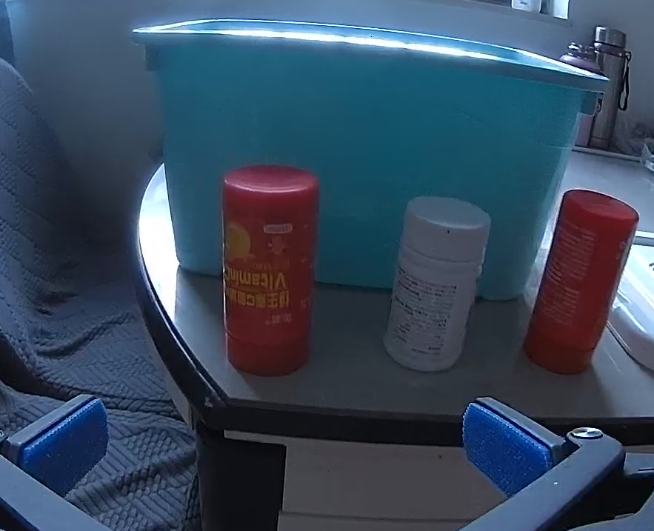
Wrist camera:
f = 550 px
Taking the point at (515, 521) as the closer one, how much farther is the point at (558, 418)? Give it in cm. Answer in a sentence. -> Taking the point at (515, 521) as the reference, the point at (558, 418) is farther away by 22 cm.
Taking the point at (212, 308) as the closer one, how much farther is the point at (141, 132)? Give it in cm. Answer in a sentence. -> Taking the point at (212, 308) as the reference, the point at (141, 132) is farther away by 69 cm.
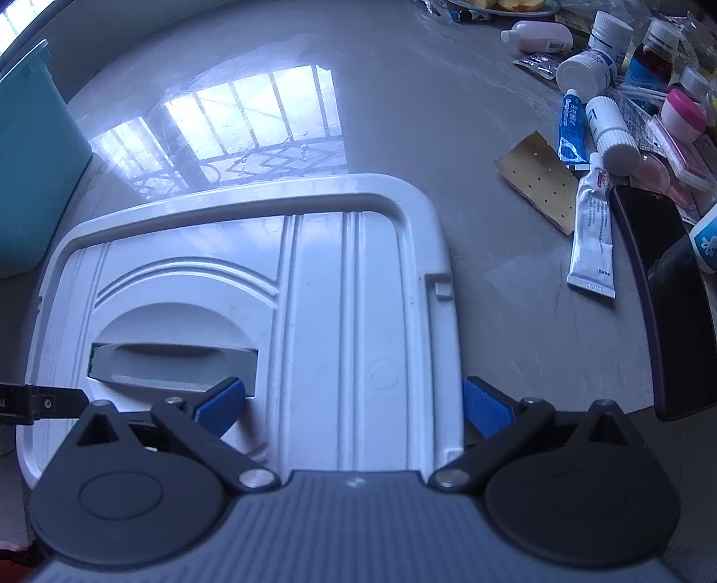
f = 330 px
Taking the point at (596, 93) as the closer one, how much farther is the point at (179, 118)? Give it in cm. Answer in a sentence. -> Taking the point at (596, 93) as the reference, the point at (179, 118) is farther away by 7 cm.
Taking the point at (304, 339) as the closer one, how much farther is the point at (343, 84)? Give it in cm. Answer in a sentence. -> Taking the point at (304, 339) as the reference, the point at (343, 84) is farther away by 12 cm.
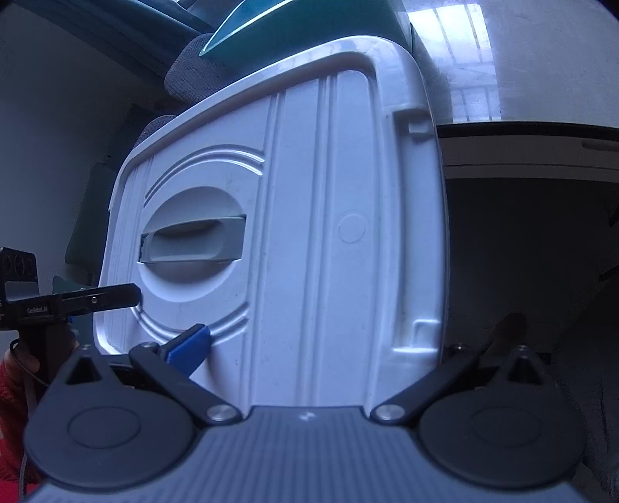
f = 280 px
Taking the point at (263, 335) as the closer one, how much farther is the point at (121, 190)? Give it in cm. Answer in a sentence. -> Taking the point at (263, 335) as the reference, the point at (121, 190) is farther away by 11 cm.
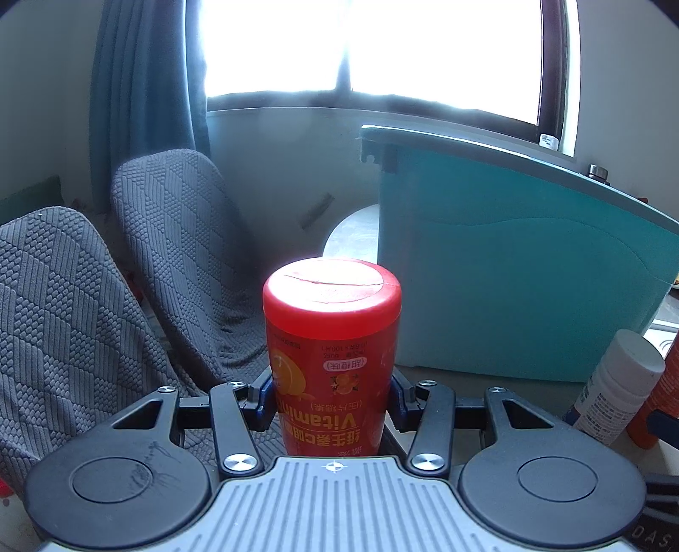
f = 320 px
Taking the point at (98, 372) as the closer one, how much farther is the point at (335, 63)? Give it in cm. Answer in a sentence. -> Taking the point at (98, 372) as the reference, the point at (335, 63) is farther away by 41 cm.
